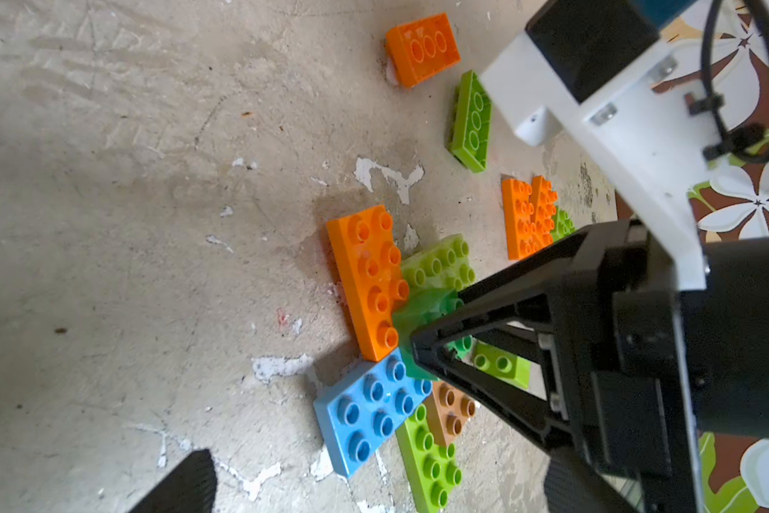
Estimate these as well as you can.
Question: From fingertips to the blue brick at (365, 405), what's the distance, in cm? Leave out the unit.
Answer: 8.3

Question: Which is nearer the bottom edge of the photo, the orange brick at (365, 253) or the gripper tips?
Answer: the gripper tips

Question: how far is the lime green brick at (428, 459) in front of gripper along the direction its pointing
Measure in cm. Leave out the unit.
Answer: 7.9

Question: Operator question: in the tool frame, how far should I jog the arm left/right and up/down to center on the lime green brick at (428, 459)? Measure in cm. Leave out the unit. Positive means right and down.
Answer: 2.3, 10.2

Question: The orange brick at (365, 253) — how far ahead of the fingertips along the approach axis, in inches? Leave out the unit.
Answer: 4.1

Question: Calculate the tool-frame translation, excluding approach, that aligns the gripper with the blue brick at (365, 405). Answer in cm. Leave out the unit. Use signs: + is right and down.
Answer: -0.9, 5.0

